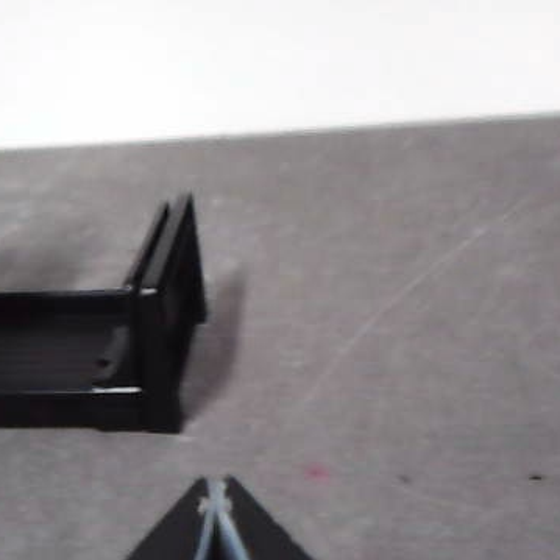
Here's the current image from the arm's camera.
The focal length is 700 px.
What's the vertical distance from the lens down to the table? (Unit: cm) 21.4 cm.
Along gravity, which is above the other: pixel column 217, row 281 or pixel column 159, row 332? Pixel column 159, row 332.
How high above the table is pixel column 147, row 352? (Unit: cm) 4.6 cm.
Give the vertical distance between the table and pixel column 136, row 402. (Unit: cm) 1.6 cm.
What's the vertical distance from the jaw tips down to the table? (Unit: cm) 11.9 cm.
